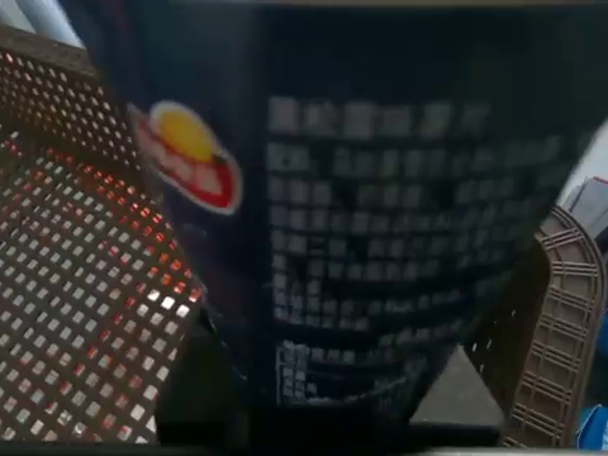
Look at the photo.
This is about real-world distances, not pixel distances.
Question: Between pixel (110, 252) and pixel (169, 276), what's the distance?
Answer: 46 mm

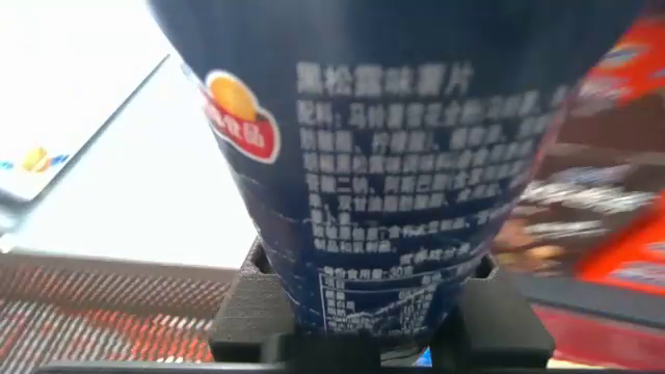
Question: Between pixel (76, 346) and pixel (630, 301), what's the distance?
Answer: 536 mm

